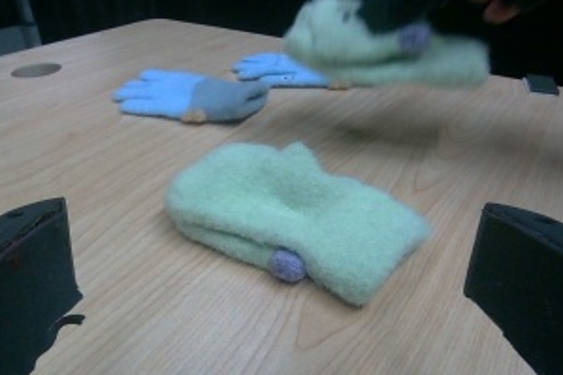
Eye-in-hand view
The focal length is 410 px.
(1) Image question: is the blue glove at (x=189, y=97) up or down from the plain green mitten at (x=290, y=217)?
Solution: up
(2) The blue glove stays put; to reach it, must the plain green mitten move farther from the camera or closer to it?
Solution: farther
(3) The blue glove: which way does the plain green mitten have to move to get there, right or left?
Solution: left
